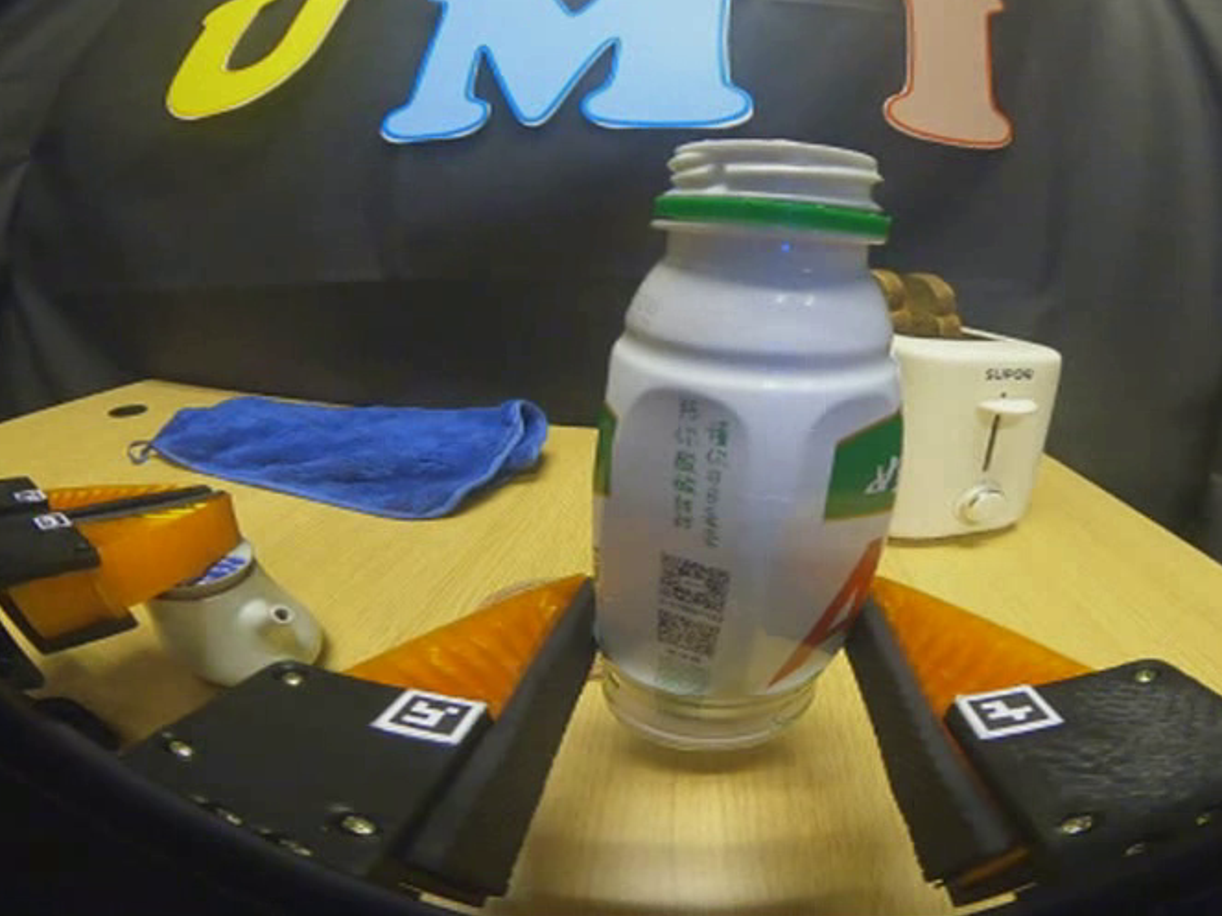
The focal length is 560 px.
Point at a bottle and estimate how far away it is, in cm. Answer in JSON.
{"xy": [747, 426], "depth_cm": 8.7}
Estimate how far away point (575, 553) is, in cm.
31.7
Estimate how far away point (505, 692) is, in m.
0.085
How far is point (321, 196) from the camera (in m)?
0.510
